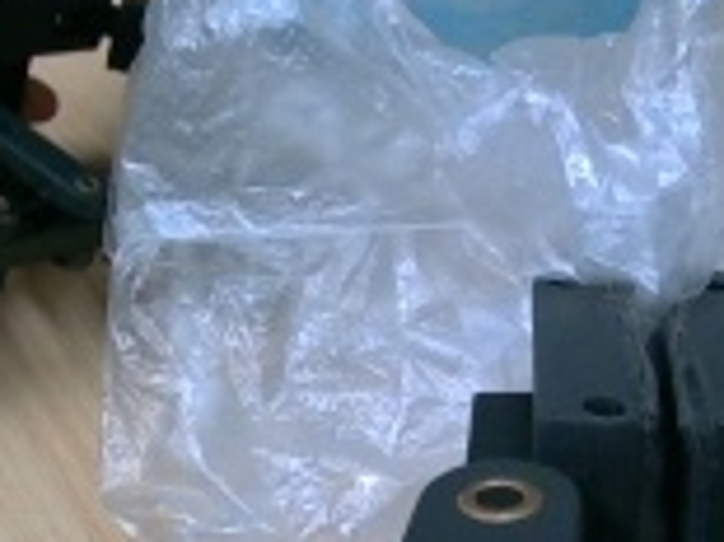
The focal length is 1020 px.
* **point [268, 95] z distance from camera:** 0.142 m
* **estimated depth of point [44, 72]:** 0.383 m
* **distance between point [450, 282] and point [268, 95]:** 0.036 m
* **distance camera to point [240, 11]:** 0.142 m
